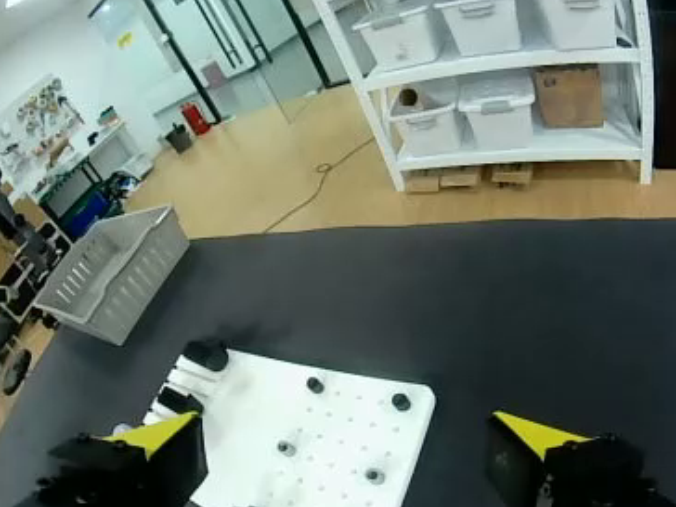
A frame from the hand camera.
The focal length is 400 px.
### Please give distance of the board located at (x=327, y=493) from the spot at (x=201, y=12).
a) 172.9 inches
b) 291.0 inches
a)

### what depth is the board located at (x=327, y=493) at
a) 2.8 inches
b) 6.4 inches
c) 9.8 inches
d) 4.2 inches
c)

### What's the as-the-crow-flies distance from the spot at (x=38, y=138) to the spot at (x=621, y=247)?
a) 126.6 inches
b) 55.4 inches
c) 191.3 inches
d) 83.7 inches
c)

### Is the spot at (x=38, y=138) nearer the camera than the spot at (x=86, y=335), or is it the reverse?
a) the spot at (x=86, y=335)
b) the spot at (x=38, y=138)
a)

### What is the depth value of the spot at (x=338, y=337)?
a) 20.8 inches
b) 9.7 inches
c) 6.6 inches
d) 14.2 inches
d)

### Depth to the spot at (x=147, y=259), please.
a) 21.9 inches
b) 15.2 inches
a)

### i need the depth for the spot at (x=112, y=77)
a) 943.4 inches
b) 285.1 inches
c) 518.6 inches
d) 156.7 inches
d)

